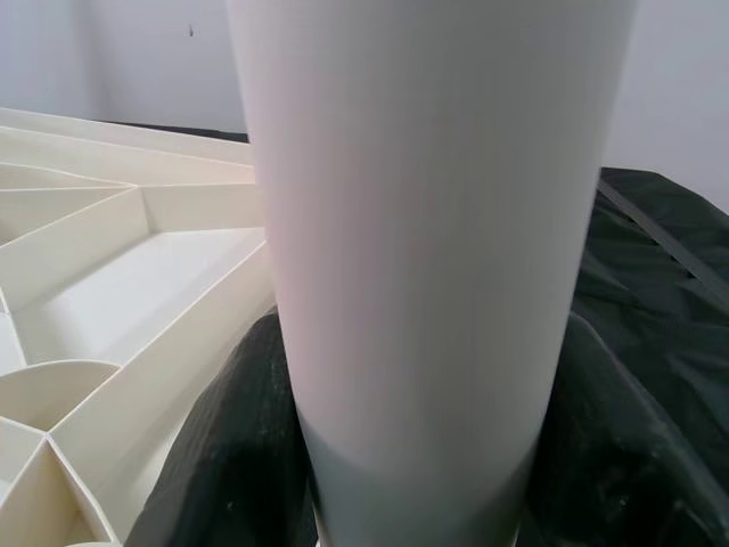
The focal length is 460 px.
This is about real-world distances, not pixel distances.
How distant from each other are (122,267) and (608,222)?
0.344 metres

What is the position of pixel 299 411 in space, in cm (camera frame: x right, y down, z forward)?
(-0.9, 2.0, 6.2)

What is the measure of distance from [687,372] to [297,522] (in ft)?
0.742

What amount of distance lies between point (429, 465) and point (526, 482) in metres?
0.017

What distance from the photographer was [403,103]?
1.84 inches

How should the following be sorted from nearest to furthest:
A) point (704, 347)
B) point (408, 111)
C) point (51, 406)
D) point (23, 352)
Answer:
point (408, 111)
point (51, 406)
point (23, 352)
point (704, 347)

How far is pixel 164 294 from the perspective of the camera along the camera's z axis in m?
0.238

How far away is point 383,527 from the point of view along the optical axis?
0.201 feet

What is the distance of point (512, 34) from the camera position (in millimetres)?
44

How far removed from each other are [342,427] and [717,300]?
0.303 m

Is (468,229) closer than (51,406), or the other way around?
(468,229)

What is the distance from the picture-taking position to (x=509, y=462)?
5.8cm

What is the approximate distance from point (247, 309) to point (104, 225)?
131mm

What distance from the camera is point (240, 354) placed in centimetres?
6.6

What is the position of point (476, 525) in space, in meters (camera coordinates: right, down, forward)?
(0.015, 0.035, 0.061)

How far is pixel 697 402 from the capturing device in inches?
7.95

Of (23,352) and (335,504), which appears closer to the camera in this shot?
(335,504)

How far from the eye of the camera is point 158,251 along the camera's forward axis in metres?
0.282

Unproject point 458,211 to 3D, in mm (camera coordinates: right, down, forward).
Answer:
(11, -6, 52)

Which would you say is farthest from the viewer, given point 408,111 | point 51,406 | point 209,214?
point 209,214

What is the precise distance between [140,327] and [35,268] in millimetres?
74

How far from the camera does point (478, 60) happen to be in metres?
0.045

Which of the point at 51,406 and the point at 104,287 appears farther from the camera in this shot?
the point at 104,287
